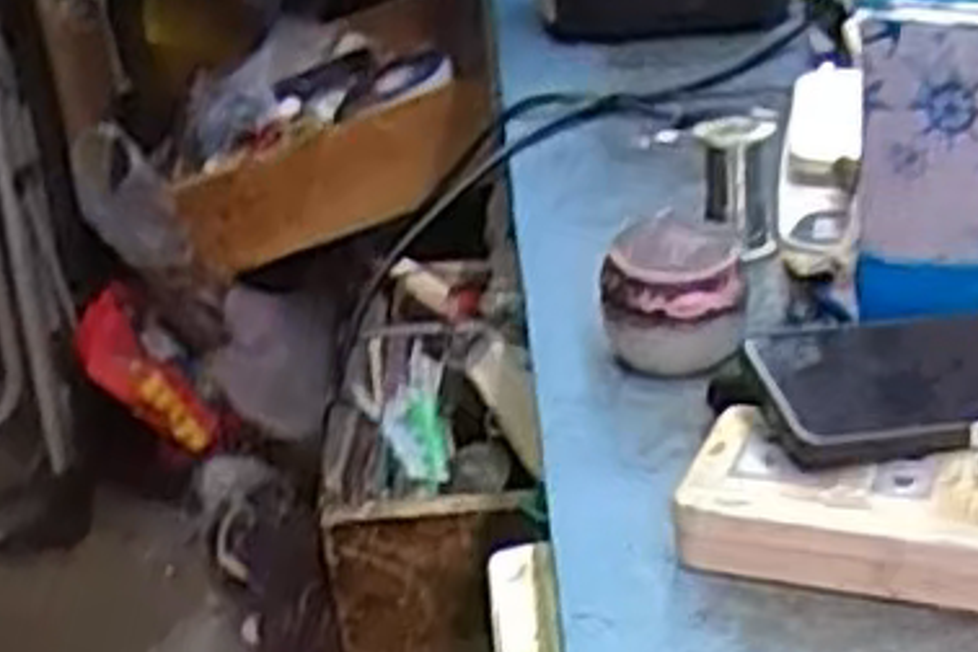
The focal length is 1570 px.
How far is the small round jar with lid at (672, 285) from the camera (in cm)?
68.1
